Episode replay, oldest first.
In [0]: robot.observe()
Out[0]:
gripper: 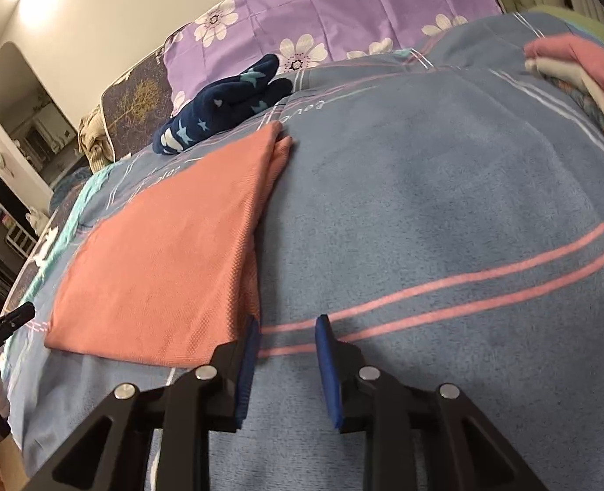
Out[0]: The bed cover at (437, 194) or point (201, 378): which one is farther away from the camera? bed cover at (437, 194)
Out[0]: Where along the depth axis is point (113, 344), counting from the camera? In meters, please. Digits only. 0.175
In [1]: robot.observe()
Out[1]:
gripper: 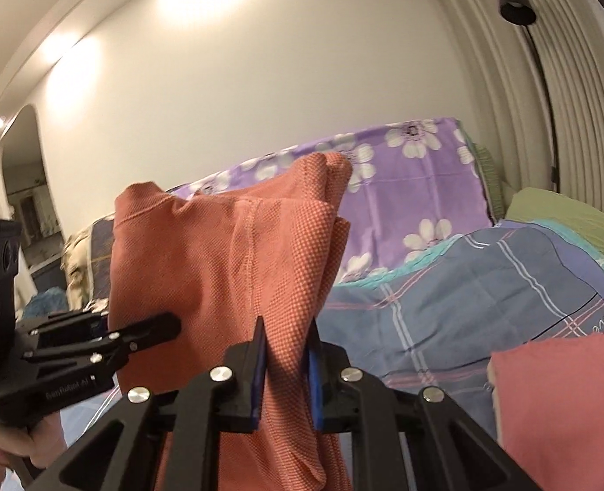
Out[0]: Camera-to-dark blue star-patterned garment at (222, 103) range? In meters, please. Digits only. 0.393
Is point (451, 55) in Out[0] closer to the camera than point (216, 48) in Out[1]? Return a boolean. True
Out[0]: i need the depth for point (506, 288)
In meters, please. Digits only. 0.092
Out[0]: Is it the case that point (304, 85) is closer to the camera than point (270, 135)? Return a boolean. False
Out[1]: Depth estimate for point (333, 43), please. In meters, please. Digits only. 1.006
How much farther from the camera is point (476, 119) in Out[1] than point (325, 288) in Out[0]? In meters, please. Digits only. 0.900
